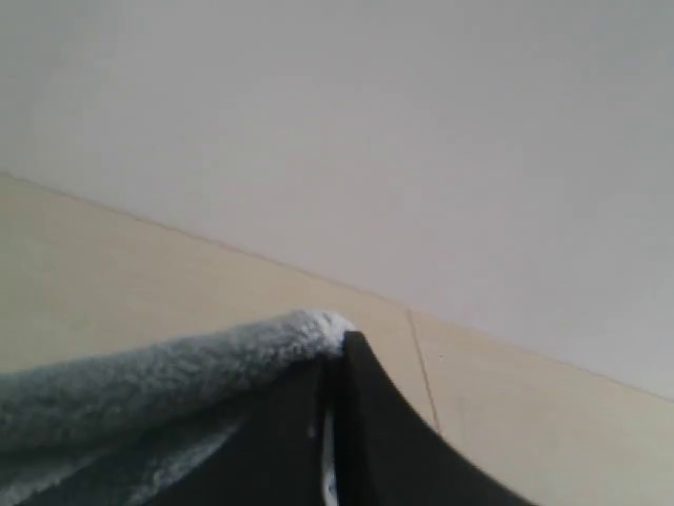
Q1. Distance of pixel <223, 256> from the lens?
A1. About 63.0 centimetres from the camera.

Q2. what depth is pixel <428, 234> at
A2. About 62.8 centimetres from the camera.

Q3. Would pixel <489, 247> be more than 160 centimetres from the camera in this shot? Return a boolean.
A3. False

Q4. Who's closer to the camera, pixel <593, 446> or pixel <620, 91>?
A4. Should be pixel <620, 91>.

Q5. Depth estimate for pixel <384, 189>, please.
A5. 59.0 centimetres, roughly.

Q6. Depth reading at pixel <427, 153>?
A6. That's 56.4 centimetres.

